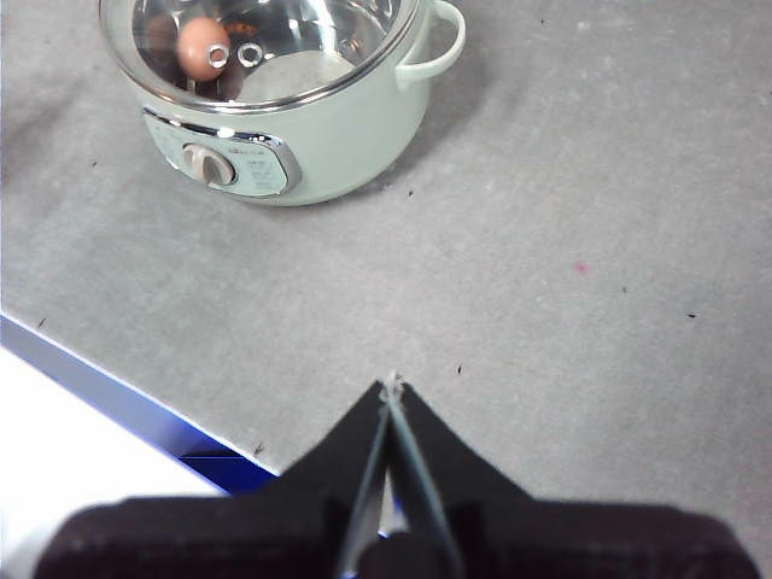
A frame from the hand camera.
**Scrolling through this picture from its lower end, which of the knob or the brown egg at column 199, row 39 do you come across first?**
The knob

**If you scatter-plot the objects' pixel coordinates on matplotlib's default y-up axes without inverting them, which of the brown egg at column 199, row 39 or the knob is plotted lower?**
The brown egg

